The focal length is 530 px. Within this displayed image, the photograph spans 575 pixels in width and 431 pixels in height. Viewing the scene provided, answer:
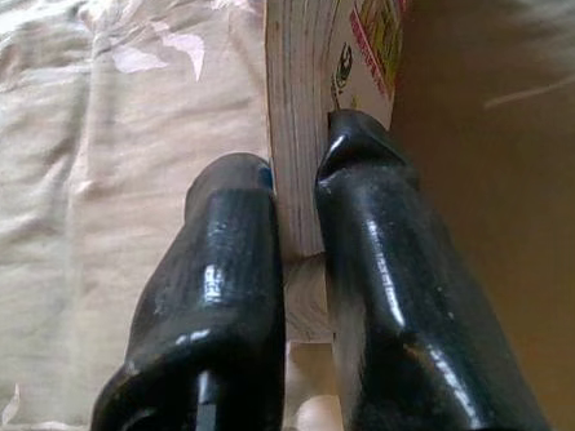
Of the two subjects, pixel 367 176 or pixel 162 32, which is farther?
pixel 162 32

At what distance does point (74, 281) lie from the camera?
19.9 cm

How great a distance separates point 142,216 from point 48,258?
0.048 m

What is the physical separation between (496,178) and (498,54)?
4.0 cm

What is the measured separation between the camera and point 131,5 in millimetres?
231

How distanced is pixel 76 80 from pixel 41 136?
0.097ft

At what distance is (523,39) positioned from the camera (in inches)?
5.96

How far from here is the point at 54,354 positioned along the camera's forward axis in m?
0.195

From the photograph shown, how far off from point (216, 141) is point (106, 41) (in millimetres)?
88

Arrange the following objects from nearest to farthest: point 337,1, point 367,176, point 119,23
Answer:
point 367,176
point 337,1
point 119,23

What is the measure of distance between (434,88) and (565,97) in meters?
0.036

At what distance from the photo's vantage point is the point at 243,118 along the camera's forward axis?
0.187m

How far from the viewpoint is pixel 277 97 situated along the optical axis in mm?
82

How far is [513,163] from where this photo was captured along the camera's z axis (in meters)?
0.144

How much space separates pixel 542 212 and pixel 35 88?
0.224 m

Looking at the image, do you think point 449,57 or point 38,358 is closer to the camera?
point 449,57

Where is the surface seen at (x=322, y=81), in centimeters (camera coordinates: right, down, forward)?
(0.6, -2.3, 8.8)

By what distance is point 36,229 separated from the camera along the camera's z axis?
21.6 cm

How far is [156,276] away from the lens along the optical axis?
0.227 ft

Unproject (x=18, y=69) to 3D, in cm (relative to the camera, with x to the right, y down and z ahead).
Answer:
(-13.3, -7.3, 25.3)

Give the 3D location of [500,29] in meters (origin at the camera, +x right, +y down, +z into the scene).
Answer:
(0.065, -0.057, 0.155)

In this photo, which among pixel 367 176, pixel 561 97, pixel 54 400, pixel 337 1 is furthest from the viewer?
pixel 54 400
